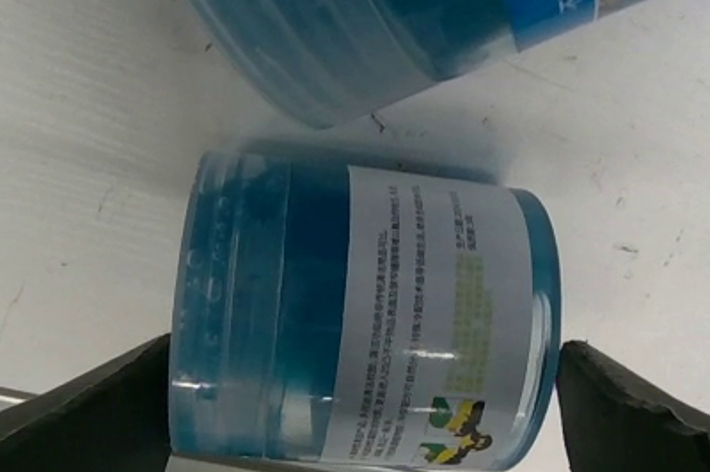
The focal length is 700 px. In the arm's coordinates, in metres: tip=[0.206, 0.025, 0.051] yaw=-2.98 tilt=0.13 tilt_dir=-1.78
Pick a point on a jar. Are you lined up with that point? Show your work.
Jar: at (370, 313)
Where the gripper would land: (370, 352)
Offset right in the picture ≈ 0.001 m
Offset up in the picture ≈ 0.025 m
Picture right, in the arm's axes = (cos(yaw), sin(yaw)) = (cos(-2.98), sin(-2.98)) = (-0.987, -0.161)
Picture up, in the arm's axes = (-sin(yaw), cos(yaw)) = (0.161, -0.987)
Move = offset right · picture right + offset up · picture up = 0.001 · (-0.987, -0.161) + 0.025 · (0.161, -0.987) = (0.003, -0.025) m
Goal = tip + move = (0.206, 0.025) + (0.003, -0.025) = (0.209, 0.000) m
Length of the move = √(0.003² + (-0.025)²) = 0.025 m
Lined up (within 0.02 m)? 0.025 ≥ 0.02, so no
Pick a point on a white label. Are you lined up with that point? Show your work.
White label: at (437, 334)
Where the gripper would land: (370, 352)
Offset right in the picture ≈ 0.013 m
Offset up in the picture ≈ 0.020 m
Picture right, in the arm's axes = (cos(yaw), sin(yaw)) = (cos(-2.98), sin(-2.98)) = (-0.987, -0.161)
Picture up, in the arm's axes = (-sin(yaw), cos(yaw)) = (0.161, -0.987)
Move = offset right · picture right + offset up · picture up = 0.013 · (-0.987, -0.161) + 0.020 · (0.161, -0.987) = (-0.010, -0.022) m
Goal = tip + move = (0.206, 0.025) + (-0.010, -0.022) = (0.196, 0.003) m
Length of the move = √((-0.010)² + (-0.022)²) = 0.024 m
Lined up (within 0.02 m)? 0.024 ≥ 0.02, so no
